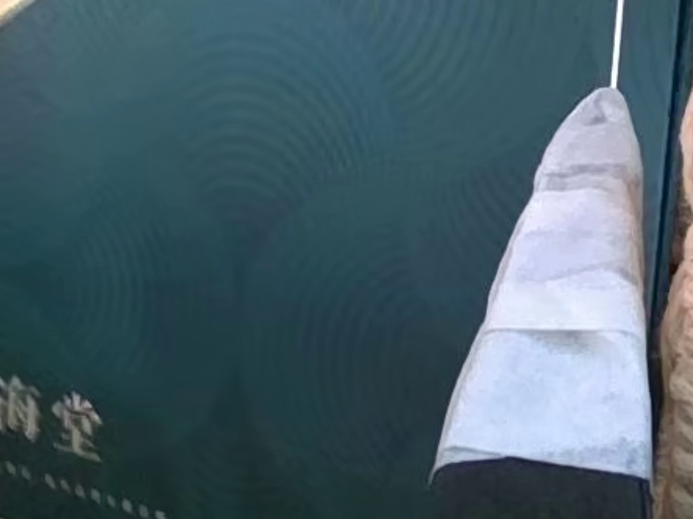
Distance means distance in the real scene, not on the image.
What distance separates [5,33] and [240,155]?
0.227 feet

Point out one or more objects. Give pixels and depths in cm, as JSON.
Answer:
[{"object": "bag", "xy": [194, 88], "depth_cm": 21.2}]

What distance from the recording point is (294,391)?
203 millimetres

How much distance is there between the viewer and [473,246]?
17.7 centimetres

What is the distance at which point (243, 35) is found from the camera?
20.3 centimetres

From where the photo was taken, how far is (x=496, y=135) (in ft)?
0.568

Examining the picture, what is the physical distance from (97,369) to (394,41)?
0.098 meters

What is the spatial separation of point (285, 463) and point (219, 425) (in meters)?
0.017

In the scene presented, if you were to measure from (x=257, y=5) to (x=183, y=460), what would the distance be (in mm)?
92

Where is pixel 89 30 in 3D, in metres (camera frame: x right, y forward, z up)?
(-0.052, 0.226, 0.049)

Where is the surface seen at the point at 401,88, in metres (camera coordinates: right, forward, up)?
(0.010, 0.184, 0.031)

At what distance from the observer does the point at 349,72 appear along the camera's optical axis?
0.190 m

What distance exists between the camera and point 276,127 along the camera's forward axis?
201mm

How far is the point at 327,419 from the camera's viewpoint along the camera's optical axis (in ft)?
0.651

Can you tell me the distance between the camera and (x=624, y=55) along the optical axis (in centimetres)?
15.0
